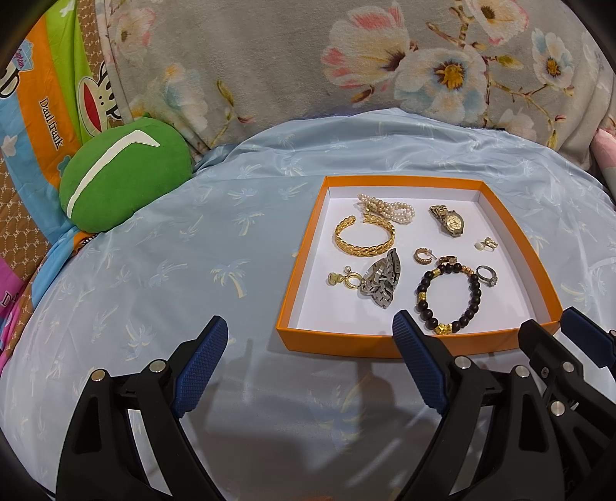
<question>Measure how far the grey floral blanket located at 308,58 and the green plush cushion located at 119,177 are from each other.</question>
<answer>roughly 452 millimeters</answer>
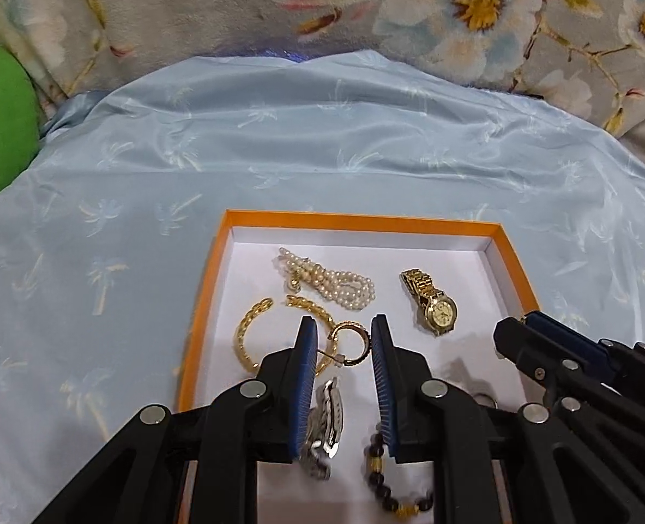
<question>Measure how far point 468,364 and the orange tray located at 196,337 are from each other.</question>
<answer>roughly 161 millimeters</answer>
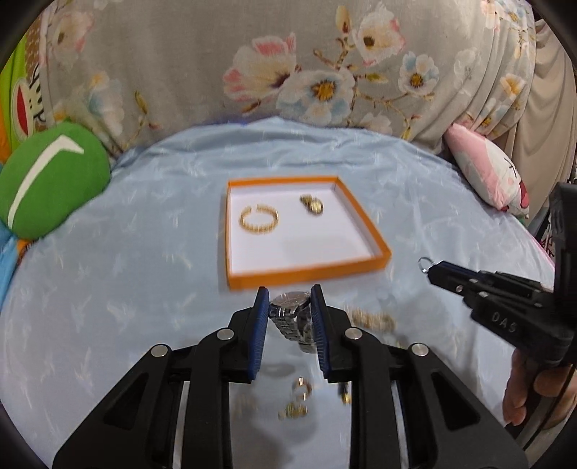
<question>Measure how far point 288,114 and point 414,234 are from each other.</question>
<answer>roughly 444 millimeters</answer>
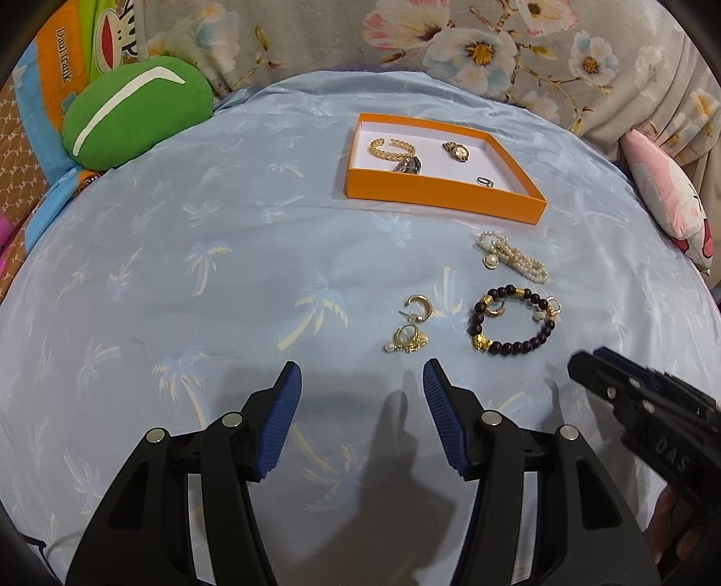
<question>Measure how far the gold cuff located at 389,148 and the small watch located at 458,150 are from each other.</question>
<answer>roughly 94 millimeters</answer>
